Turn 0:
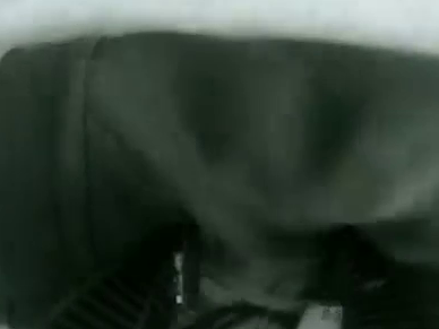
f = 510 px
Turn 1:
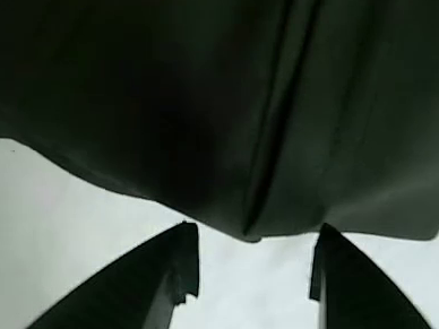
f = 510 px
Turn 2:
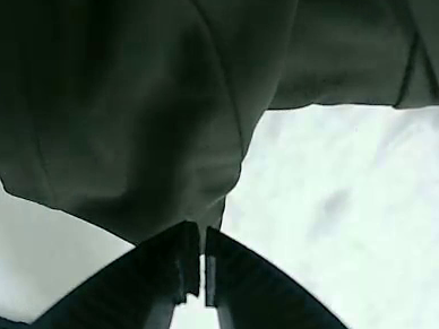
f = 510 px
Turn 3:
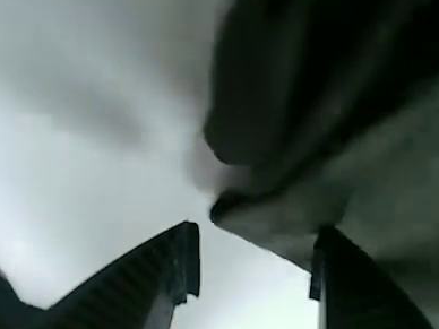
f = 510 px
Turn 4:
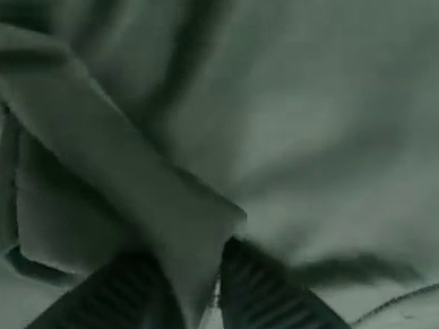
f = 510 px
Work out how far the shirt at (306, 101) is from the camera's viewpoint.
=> 0.139 m
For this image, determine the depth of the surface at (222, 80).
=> 0.135 m
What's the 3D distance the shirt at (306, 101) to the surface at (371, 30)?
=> 0.025 m
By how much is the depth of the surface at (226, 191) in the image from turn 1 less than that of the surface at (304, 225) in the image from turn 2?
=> 0.040 m
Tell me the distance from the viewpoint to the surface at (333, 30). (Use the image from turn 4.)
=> 0.133 m
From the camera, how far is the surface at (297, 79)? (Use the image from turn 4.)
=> 0.137 m
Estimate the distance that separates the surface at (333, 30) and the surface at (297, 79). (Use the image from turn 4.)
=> 0.016 m
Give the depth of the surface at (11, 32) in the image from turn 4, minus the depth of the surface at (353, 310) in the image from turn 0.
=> 0.034 m
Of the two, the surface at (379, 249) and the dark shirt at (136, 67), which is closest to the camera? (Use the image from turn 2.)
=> the dark shirt at (136, 67)
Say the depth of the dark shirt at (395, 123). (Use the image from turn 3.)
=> 0.106 m
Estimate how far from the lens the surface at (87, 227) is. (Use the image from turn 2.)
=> 0.199 m
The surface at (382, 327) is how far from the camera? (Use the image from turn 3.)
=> 0.090 m
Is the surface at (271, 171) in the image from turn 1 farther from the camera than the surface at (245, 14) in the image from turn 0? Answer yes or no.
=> yes
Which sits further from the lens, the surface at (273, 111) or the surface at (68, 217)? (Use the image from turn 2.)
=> the surface at (68, 217)
